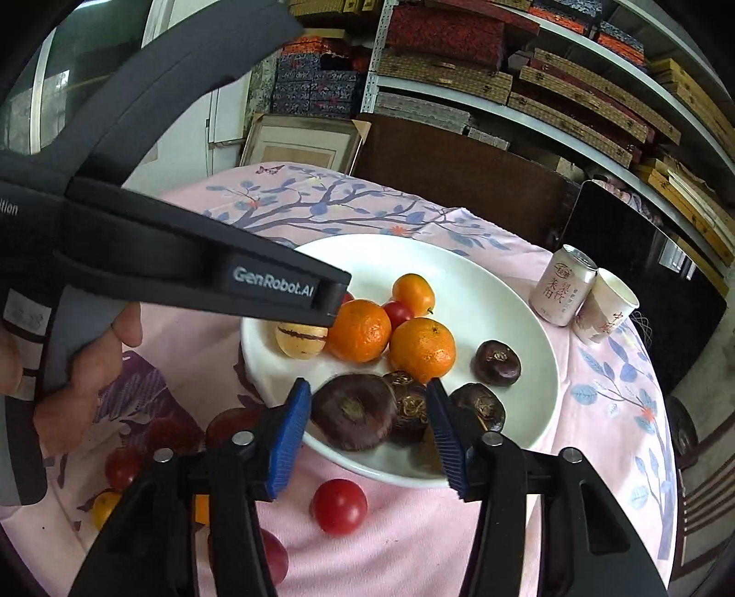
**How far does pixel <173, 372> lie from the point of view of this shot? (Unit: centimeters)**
16.9 cm

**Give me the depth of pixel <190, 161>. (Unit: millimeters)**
1007 mm

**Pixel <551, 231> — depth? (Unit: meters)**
0.880 m

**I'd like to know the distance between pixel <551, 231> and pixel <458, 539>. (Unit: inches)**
42.7 in

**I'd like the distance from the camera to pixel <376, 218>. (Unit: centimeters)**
42.1 cm

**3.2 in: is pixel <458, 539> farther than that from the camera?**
Yes

